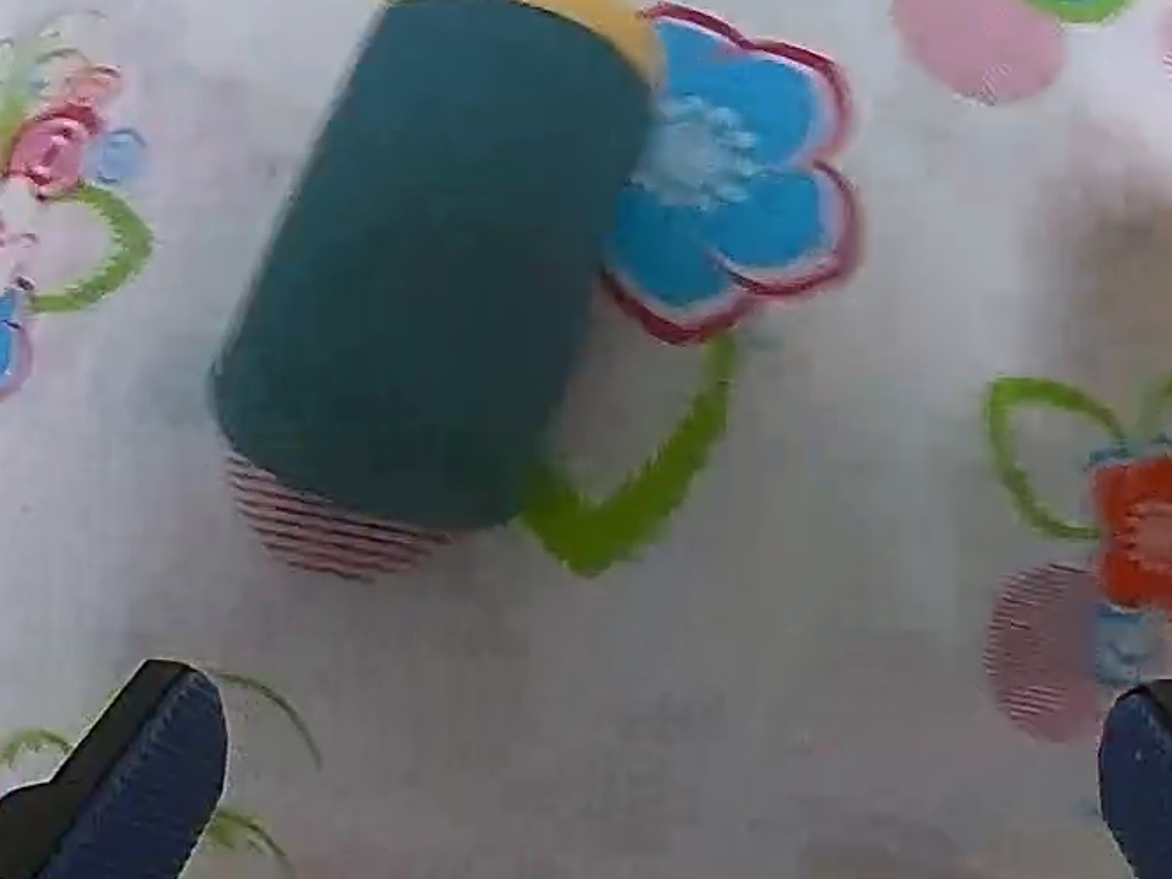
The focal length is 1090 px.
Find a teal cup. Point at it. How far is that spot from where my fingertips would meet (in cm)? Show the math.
Where the fingertips would meet: at (652, 645), depth ≈ 13.1 cm
Teal cup: at (430, 262), depth ≈ 19.3 cm
Forward = object depth - fingertip depth = 19.3 - 13.1 = 6.2 cm
Right of the fingertips ≈ -4.0 cm
Down from the fingertips ≈ -5.3 cm
Total distance = √(forward² + right² + down²) = √(6.2² + (-4.0)² + (-5.3)²) = 9.1 cm
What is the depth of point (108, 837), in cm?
8.3
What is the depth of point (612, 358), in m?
0.243
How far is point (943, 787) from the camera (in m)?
0.207
